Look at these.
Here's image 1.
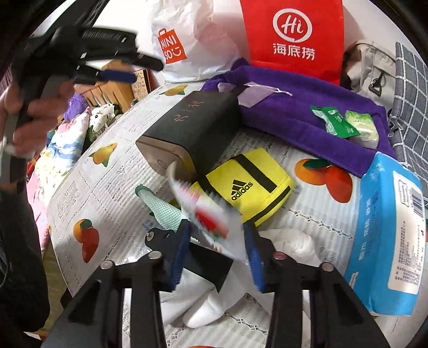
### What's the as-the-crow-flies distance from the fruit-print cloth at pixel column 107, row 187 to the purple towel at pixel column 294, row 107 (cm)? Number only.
34.9

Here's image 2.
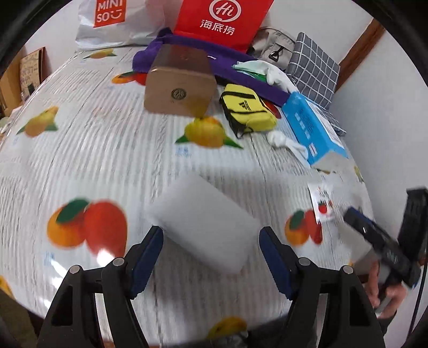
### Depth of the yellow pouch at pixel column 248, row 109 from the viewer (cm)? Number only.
23.0

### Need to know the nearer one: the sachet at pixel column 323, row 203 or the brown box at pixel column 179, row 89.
brown box

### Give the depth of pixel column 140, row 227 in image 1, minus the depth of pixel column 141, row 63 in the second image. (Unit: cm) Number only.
-3.0

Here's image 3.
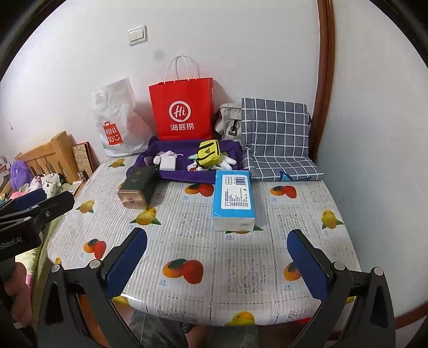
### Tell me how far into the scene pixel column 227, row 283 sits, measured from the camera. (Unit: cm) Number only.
27.5

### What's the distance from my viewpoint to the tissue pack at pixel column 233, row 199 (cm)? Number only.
36.4

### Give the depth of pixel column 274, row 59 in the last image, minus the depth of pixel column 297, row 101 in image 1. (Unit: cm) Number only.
24.8

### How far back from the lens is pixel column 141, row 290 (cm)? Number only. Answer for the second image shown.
6.5

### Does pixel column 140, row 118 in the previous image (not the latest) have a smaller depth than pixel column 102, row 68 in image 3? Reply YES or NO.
YES

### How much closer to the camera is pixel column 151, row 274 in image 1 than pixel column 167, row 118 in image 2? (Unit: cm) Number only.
12.9

